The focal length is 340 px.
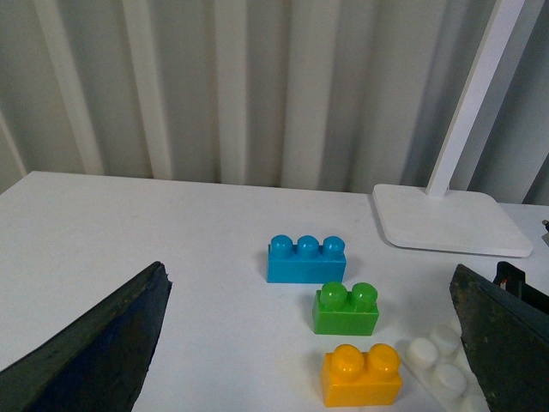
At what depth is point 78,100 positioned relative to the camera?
0.604 m

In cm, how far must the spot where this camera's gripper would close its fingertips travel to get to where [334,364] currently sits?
22.4

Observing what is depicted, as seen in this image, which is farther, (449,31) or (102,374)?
(449,31)

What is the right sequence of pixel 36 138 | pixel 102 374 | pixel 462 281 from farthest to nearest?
1. pixel 36 138
2. pixel 462 281
3. pixel 102 374

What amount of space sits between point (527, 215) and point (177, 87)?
690 millimetres

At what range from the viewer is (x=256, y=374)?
1.096ft

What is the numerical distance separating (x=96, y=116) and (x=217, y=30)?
28.2 centimetres

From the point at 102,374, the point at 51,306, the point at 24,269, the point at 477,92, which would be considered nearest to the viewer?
the point at 102,374

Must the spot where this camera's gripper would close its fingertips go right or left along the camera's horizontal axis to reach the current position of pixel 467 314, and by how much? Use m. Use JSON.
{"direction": "right", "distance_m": 0.042}

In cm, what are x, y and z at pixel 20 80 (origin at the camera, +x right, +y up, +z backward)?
(-45.5, 23.4, -60.8)

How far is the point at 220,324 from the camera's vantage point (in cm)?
38.4

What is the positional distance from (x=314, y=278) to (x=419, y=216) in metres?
0.248

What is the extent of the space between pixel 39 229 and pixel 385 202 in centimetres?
56.3

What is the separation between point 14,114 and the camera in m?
0.640

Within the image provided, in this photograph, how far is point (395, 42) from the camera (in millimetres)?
551

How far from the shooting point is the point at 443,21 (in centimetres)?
53.6

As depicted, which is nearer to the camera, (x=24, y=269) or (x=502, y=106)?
(x=24, y=269)

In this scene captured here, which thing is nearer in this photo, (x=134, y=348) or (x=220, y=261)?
(x=134, y=348)

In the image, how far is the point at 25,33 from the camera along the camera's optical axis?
56.6 cm

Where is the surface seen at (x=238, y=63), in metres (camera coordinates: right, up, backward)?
(-0.058, 0.244, -0.567)

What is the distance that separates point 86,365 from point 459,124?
1.957ft

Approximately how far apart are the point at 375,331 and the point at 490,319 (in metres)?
0.329

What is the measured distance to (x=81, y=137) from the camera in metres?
0.645

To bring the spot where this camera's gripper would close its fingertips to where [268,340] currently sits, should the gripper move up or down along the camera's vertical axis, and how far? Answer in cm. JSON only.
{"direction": "down", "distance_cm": 12.1}

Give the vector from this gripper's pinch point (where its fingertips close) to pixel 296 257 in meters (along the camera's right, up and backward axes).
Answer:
(0.018, -0.040, -0.326)

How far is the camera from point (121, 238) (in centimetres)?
50.8

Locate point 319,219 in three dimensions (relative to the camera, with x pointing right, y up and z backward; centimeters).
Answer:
(7.7, -1.4, -58.4)
